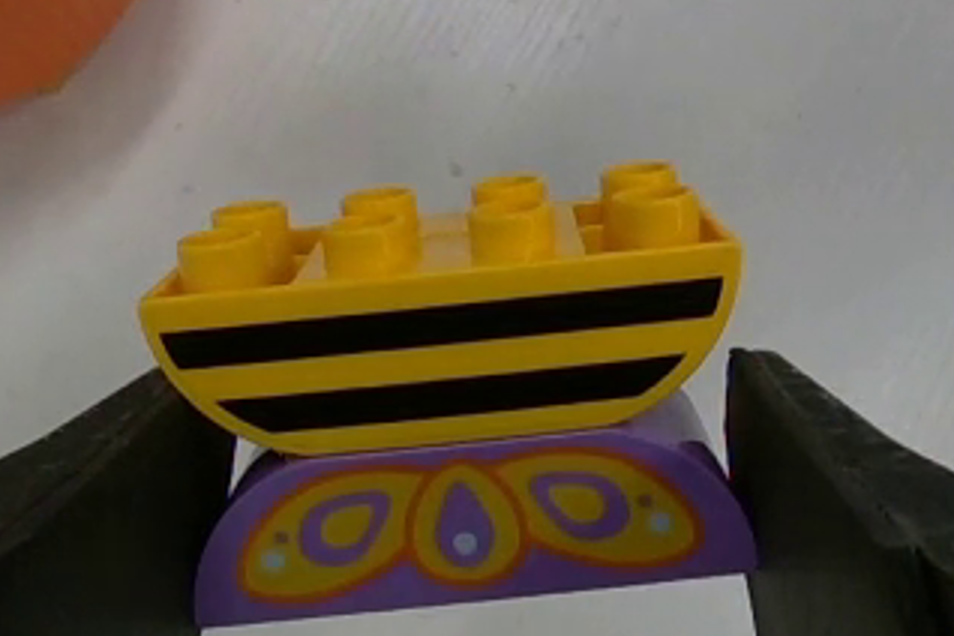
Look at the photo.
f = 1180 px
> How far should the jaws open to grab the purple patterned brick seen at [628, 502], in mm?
18 millimetres
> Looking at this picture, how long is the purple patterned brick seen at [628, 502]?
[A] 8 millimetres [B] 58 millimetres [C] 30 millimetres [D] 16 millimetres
[B]
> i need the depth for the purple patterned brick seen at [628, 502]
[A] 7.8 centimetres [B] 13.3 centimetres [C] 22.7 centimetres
[B]
